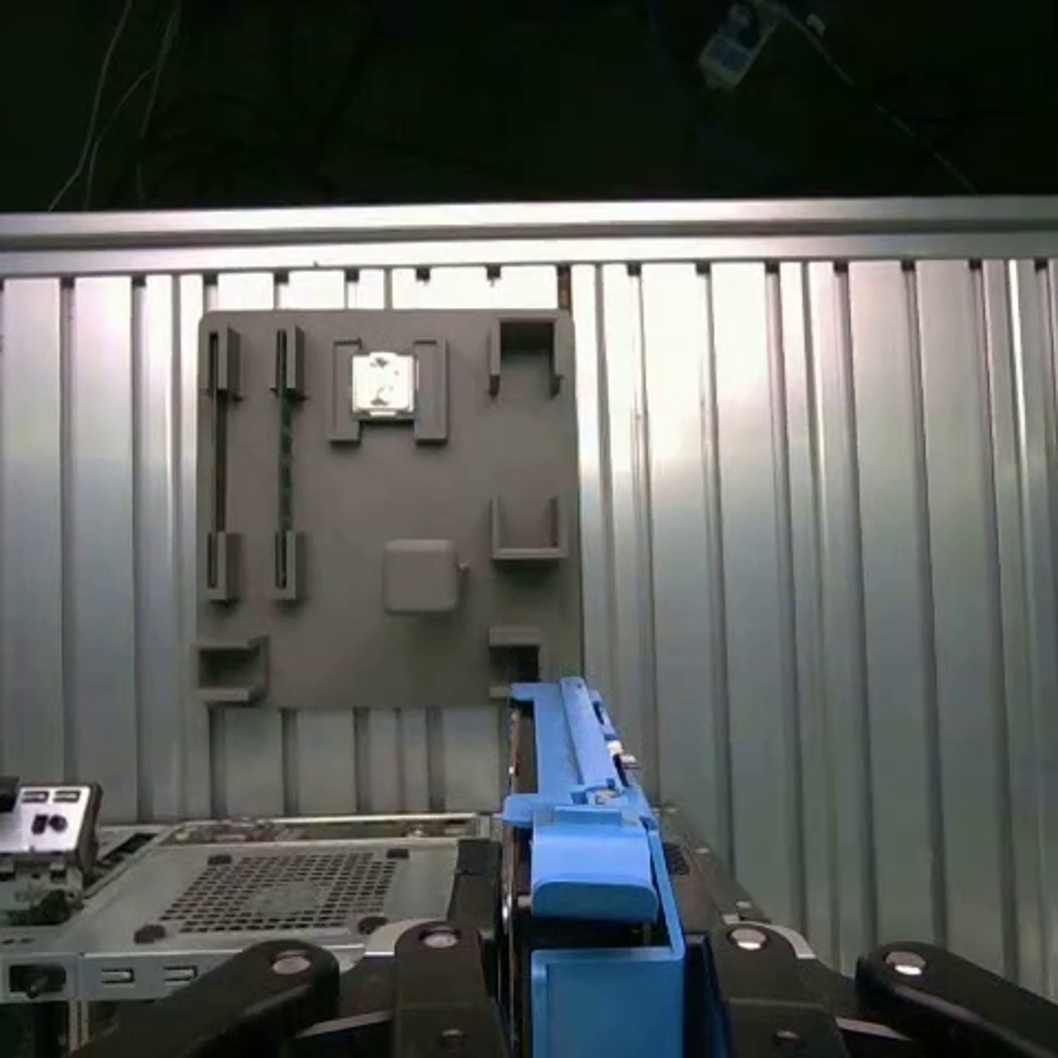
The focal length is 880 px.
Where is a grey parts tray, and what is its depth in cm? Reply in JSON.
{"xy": [389, 452], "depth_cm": 47.5}
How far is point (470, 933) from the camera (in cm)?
11.2
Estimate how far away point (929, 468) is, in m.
0.497
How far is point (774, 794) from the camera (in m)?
0.486
